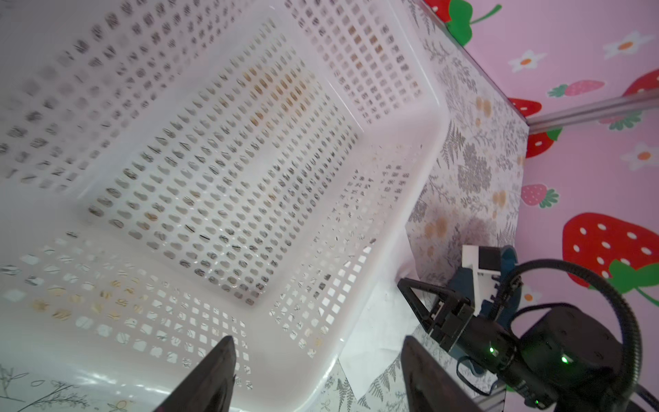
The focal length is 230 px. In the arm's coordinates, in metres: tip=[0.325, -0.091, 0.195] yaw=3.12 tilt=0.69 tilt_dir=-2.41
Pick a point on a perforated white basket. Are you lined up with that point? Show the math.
Perforated white basket: pixel (410, 179)
Where the gripper would land if it went straight down: (228, 264)
Offset right in the picture ≈ 0.171 m
Offset up in the picture ≈ 0.088 m
Picture right, in the arm's axes = (cos(yaw), sin(yaw)) = (cos(3.12), sin(3.12)) = (-1.000, 0.022)
Picture up, in the arm's axes = (-sin(yaw), cos(yaw)) = (-0.022, -1.000)
Move = offset right × picture right + offset up × picture up = 0.171 × (-1.000, 0.022) + 0.088 × (-0.022, -1.000) = (-0.173, -0.084) m
Target = tip + move = (0.325, -0.091) + (-0.173, -0.084) = (0.152, -0.175) m
Length of the move = √((-0.173)² + (-0.084)²) = 0.192 m
Lined up (within 0.02 m)? 0.192 ≥ 0.02, so no
